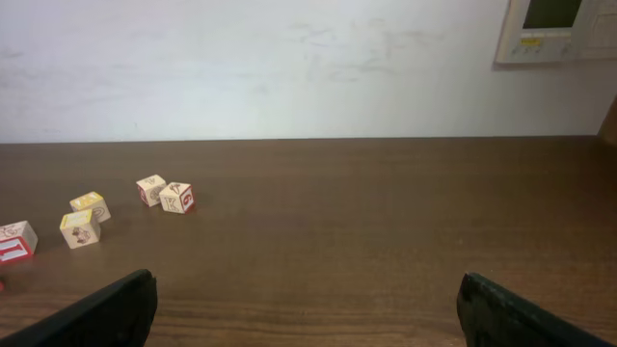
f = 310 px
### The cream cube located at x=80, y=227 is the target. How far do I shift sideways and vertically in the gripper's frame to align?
26.0 centimeters left, 13.4 centimeters down

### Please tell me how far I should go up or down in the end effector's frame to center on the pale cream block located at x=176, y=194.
12.4 centimeters down

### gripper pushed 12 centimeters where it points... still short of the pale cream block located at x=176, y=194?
yes

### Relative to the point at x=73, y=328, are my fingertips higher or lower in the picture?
higher

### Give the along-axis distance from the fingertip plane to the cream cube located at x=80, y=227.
22.3 centimeters

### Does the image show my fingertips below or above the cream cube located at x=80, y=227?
below

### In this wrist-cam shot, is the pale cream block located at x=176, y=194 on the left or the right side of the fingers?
left

